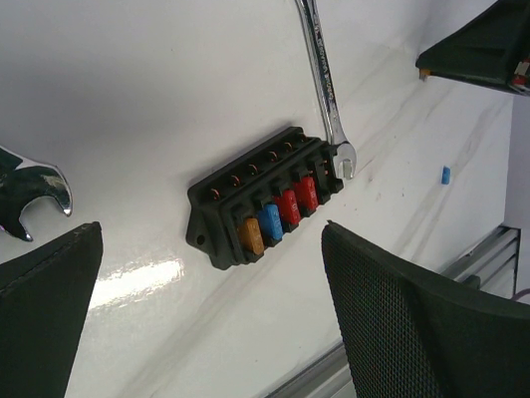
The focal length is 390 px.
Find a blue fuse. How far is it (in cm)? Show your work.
Position in the image: (269, 213)
Edges: (266, 206), (273, 239)
Apparent size = √((273 − 266)² + (239 − 206)²) = 34 px
Physical size ≈ 1.8 cm
Depth = focal length × physical size / apparent size = 390 × 1.8 / 34 = 20.6 cm
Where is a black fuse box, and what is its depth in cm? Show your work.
Position in the image: (252, 202)
Edges: (238, 158), (284, 233)
Apparent size = √((284 − 238)² + (233 − 158)²) = 88 px
Physical size ≈ 4.9 cm
Depth = focal length × physical size / apparent size = 390 × 4.9 / 88 = 21.7 cm
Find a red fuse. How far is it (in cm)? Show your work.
Position in the image: (287, 203)
Edges: (283, 194), (295, 224)
Apparent size = √((295 − 283)² + (224 − 194)²) = 32 px
Physical size ≈ 1.8 cm
Depth = focal length × physical size / apparent size = 390 × 1.8 / 32 = 21.9 cm
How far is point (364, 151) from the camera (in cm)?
32.0
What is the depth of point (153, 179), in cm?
19.5
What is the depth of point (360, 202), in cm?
32.4
